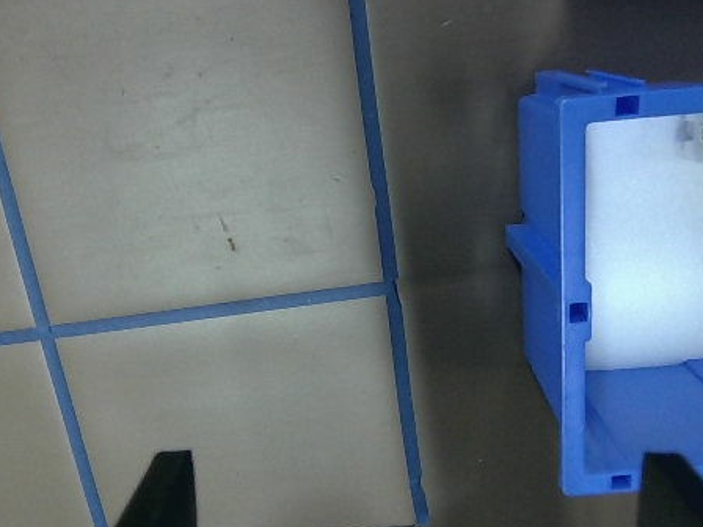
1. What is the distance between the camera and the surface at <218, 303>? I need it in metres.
About 0.496 metres.
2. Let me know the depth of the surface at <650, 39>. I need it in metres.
Maybe 0.439 metres.
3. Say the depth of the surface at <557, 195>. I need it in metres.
The surface at <557, 195> sits about 0.343 metres away.
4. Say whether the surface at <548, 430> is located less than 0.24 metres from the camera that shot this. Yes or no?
No.
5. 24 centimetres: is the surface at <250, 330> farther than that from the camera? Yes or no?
Yes.
